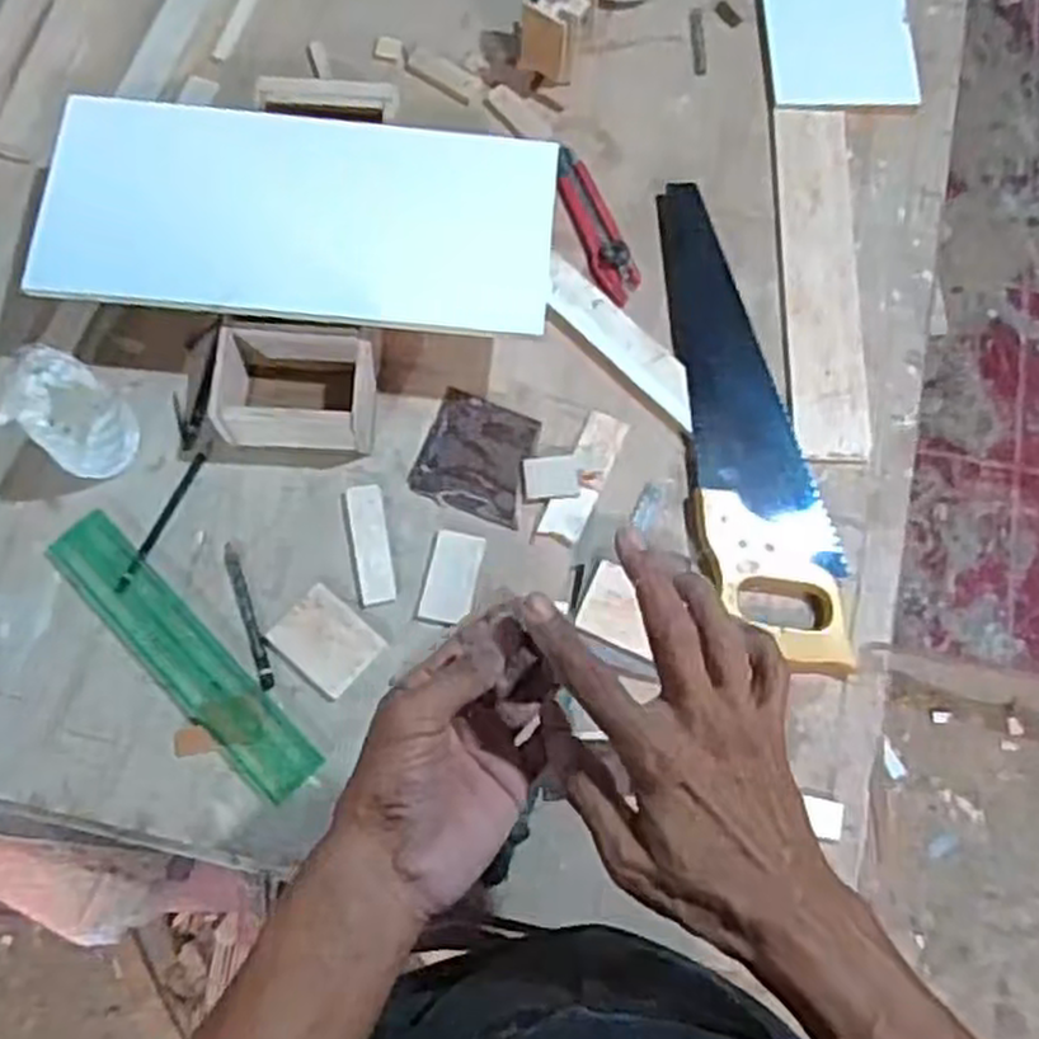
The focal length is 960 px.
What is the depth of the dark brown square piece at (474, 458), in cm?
74.5
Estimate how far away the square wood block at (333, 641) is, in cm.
69.5
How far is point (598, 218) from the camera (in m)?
0.791
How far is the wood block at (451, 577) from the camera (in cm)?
71.8
